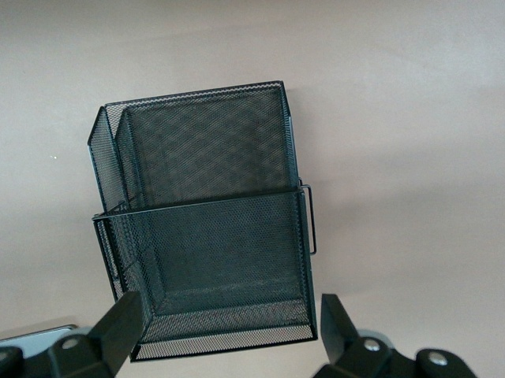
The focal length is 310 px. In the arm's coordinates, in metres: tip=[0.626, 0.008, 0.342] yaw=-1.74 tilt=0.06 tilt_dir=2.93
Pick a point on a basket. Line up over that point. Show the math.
Basket: pixel (202, 224)
Where the gripper would land: (246, 190)
Offset right in the picture ≈ -0.074 m
Offset up in the picture ≈ -0.057 m
Picture right, in the arm's axes = (cos(yaw), sin(yaw)) = (cos(-1.74), sin(-1.74)) = (-0.168, -0.986)
Picture up, in the arm's axes = (-sin(yaw), cos(yaw)) = (0.986, -0.168)
Move = offset right × picture right + offset up × picture up = -0.074 × (-0.168, -0.986) + (-0.057) × (0.986, -0.168) = (-0.044, 0.083) m
New position = tip + move = (0.626, 0.008) + (-0.044, 0.083) = (0.582, 0.091) m
Length of the move = √((-0.044)² + 0.083²) = 0.094 m
Lined up to begin with (within 0.02 m)? 0.094 ≥ 0.02, so no
